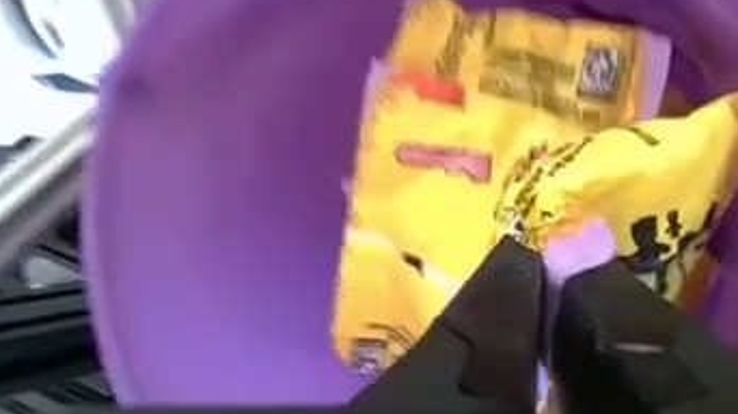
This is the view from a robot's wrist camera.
Q: Please compute the straight-line distance between the spot at pixel (100, 274) and the yellow candy wrapper at (652, 195). Measure in centimeters. Tell me briefly.
A: Just about 11.3 centimetres.
Q: Does the gap between the lens and the spot at pixel (100, 274) exceed 27 centimetres?
A: No.
Q: Quick sanity check: the yellow candy wrapper at (652, 195) more than 26 centimetres out from the camera?
A: No.
Q: Say whether the spot at pixel (59, 371) is located less than 20 centimetres from the camera that shot this.
A: No.
Q: What's the z-distance of the spot at pixel (572, 341) from the camera in centimeters? Answer in a sentence.
A: The camera is 8.2 centimetres from the spot at pixel (572, 341).
Q: When you look at this picture and think about how far things are from the camera, which would you say is nearer, the spot at pixel (395, 190) or the spot at pixel (255, 337)? Tell me briefly.
A: The spot at pixel (395, 190), I think.
Q: From this vantage point, how far off is the spot at pixel (579, 311) in centimeters? Answer in a sentence.
A: Its depth is about 7.8 centimetres.
Q: Let me check the distance from the spot at pixel (255, 337) to the spot at pixel (395, 190). Measure in centimeters. Answer in a sentence.
A: I get 5.4 centimetres.
